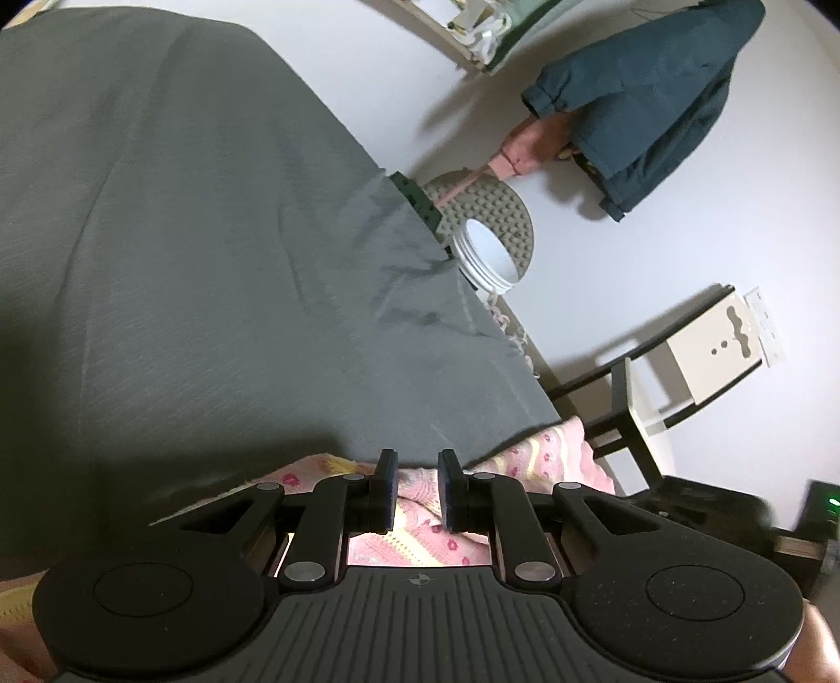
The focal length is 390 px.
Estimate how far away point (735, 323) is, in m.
1.077
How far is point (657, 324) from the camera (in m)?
1.265
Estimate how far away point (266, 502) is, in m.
0.084
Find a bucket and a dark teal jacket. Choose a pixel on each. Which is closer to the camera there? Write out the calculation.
Bucket: pixel (485, 261), depth: about 106.5 cm
Dark teal jacket: pixel (651, 89), depth: about 64.3 cm
Compare the depths: 64.3 < 106.5
Answer: dark teal jacket
